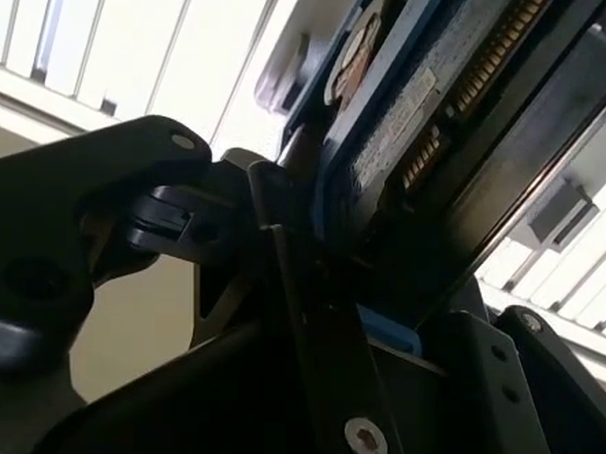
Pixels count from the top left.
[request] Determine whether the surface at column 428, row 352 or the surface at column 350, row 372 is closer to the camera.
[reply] the surface at column 350, row 372
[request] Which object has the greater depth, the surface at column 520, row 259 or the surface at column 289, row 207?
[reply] the surface at column 520, row 259
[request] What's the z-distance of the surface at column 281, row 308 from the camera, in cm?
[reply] 8.4 cm
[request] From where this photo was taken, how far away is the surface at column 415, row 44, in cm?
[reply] 12.1 cm
